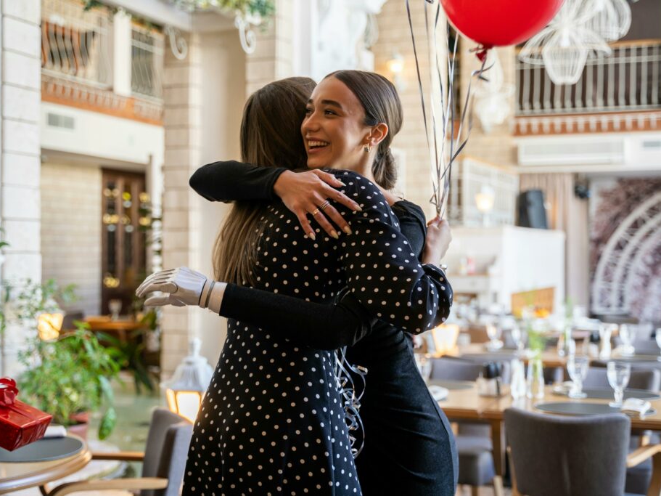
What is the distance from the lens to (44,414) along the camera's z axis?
2.14m

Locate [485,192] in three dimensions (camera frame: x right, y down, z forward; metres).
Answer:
(2.36, -0.85, 13.59)

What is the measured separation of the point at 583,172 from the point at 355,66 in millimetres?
11293

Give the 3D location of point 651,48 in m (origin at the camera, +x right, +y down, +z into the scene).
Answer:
(6.54, -4.06, 18.22)

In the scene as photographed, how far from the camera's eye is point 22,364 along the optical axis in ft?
16.1

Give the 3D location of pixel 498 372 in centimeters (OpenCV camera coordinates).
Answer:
(82, 61, 436)

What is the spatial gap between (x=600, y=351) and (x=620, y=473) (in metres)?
3.13

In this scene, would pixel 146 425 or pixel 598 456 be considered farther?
pixel 146 425

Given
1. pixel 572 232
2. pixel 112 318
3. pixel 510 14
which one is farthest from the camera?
pixel 572 232

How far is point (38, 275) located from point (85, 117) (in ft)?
29.1

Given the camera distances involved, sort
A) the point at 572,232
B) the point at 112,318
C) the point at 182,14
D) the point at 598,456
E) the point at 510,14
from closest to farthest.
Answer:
the point at 510,14 < the point at 598,456 < the point at 182,14 < the point at 112,318 < the point at 572,232

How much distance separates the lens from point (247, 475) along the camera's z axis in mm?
1436

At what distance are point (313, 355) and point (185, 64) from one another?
558 centimetres

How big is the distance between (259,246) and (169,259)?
545 centimetres

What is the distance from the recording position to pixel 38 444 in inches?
118

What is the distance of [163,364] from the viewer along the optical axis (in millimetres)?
6864

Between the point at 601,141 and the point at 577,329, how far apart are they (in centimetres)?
906

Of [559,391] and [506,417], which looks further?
[559,391]

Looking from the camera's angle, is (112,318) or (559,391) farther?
(112,318)

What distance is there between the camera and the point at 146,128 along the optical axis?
14692 millimetres

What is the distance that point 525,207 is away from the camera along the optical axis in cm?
1662

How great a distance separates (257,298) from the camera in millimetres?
1418

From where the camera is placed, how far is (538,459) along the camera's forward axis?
3.36 metres
